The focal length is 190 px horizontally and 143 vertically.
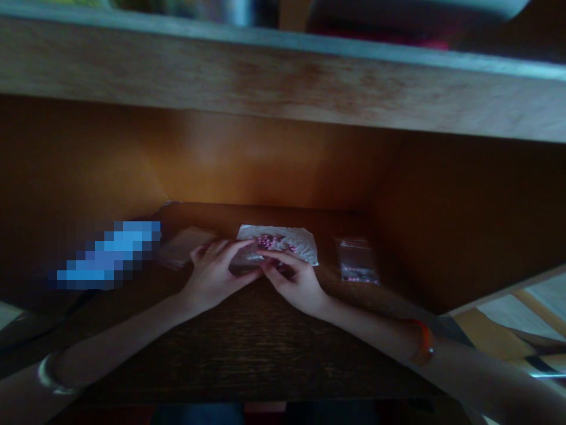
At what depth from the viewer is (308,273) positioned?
0.840 ft

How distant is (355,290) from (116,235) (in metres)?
0.434

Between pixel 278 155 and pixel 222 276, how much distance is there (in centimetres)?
36.2

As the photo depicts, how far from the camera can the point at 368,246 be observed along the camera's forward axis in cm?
38.6

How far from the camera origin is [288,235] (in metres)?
0.432

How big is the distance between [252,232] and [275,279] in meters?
0.196

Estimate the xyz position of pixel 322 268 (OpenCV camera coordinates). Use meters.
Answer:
(0.077, 0.144, 0.359)

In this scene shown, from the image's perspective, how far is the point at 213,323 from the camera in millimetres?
254

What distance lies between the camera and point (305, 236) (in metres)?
0.436

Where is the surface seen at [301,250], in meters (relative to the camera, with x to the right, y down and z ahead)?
(0.039, 0.106, 0.391)

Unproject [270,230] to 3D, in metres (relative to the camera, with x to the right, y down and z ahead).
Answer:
(-0.029, 0.056, 0.445)

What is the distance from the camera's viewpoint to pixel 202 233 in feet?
1.305

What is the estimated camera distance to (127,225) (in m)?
0.355

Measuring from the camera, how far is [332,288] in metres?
0.317

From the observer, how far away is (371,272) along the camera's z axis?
338 millimetres

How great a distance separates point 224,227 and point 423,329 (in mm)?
405
